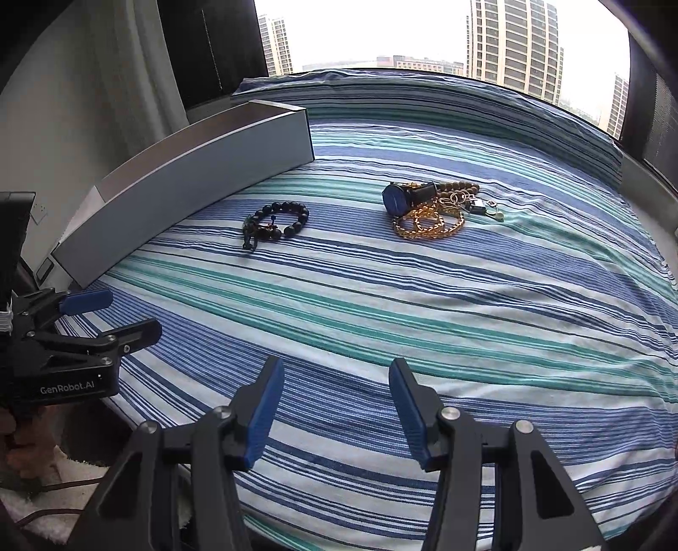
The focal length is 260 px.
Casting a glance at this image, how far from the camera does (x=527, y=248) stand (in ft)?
0.80

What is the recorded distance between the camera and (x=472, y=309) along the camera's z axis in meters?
0.21

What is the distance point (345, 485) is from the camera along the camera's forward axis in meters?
0.14

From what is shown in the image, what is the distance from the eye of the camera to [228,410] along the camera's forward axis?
3.02 inches

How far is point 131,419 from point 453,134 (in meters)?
0.72

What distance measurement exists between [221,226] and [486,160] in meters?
0.46

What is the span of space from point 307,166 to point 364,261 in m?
0.24

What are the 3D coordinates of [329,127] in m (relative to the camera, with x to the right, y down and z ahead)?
(-0.016, -0.391, 0.531)

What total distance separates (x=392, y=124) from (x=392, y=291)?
491 millimetres

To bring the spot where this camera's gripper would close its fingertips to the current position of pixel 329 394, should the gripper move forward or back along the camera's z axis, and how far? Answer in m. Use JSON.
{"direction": "forward", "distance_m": 0.048}

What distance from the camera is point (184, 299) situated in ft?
0.81

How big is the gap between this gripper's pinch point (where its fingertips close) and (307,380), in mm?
68

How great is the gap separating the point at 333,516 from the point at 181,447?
123 mm

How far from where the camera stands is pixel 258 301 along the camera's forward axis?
0.774ft

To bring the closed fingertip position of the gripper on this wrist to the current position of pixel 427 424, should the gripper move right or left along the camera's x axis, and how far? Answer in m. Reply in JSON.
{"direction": "right", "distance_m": 0.028}

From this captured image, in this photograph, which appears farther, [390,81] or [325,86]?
[325,86]

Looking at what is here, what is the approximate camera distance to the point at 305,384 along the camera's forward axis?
18.4cm

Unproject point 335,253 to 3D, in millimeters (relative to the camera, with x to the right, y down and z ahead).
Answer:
(-1, -39, 264)

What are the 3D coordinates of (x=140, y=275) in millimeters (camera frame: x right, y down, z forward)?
(-271, -23, 285)

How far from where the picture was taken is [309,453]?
151 millimetres

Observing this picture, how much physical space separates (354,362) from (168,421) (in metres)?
0.17

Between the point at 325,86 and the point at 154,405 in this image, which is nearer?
the point at 154,405

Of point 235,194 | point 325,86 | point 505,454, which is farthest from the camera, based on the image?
point 325,86

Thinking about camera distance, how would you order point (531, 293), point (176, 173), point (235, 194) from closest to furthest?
point (531, 293) < point (176, 173) < point (235, 194)

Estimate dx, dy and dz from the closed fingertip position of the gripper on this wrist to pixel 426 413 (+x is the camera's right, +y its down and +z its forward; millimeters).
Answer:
(29, 5, -52)

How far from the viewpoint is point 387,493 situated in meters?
0.13
